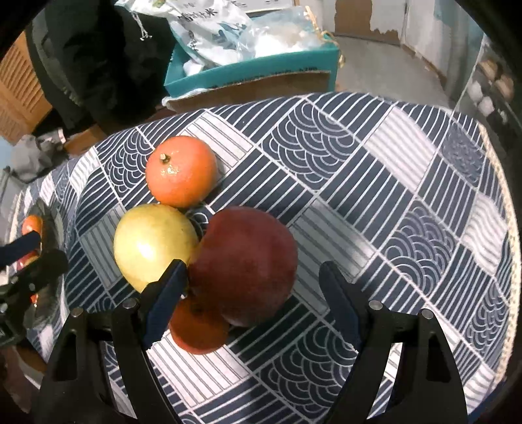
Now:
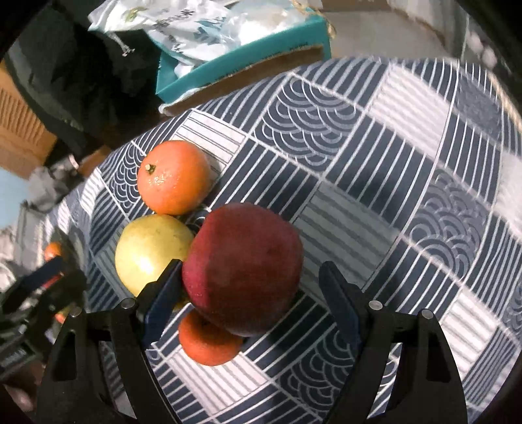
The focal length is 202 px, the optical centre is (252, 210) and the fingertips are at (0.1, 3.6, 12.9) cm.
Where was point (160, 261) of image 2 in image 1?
[166, 253]
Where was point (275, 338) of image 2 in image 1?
[260, 333]
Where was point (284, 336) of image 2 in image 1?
[268, 331]
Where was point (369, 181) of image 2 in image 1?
[356, 203]
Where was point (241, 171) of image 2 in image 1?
[244, 177]
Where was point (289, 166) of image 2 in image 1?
[289, 180]
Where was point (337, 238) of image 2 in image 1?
[323, 248]
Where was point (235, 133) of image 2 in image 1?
[243, 141]
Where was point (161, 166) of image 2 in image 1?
[176, 158]
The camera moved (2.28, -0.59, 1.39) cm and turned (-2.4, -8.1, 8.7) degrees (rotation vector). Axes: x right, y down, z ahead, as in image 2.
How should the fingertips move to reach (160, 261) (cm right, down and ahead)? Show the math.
Same point in image 1: (166, 253)
Lens distortion: noticeable, but triangulation still works here
Without the rotation = (166, 253) rotated by (2.4, 8.1, -8.7) degrees = (205, 252)
Disparity in x = 205 - 160 = 45 px
Pixels from centre = 205 - 252 = -47 px
Depth = (focal length * move right - pixels from centre * move ahead) / disparity = (202 * 2.28 - (-47) * 1.39) / 45 = (460.56 - (-65.33)) / 45 = 525.89 / 45 = 11.7 cm
Right of the camera: about -5.9 cm
Down from the camera: about 3.3 cm
From the fingertips = (right, down, depth) - fingertips = (-5.9, 3.3, 11.7) - (0.1, 3.6, 12.9) = (-6.0, -0.3, -1.2) cm
Between the fingers? no
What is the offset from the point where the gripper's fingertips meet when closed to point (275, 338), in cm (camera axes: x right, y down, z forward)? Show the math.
Same point in image 1: (260, 333)
Lens distortion: noticeable, but triangulation still works here
Without the rotation = (260, 333) rotated by (2.4, 8.1, -8.7) degrees = (306, 319)
Disparity in x = 306 - 275 = 31 px
Pixels from centre = 306 - 252 = 54 px
Depth = (focal length * move right - pixels from centre * move ahead) / disparity = (202 * 2.28 - 54 * 1.39) / 31 = (460.56 - 75.06) / 31 = 385.5 / 31 = 12.4 cm
Right of the camera: about 1.7 cm
Down from the camera: about 9.2 cm
From the fingertips = (right, down, depth) - fingertips = (1.7, 9.2, 12.4) - (0.1, 3.6, 12.9) = (1.6, 5.6, -0.5) cm
Between the fingers? no
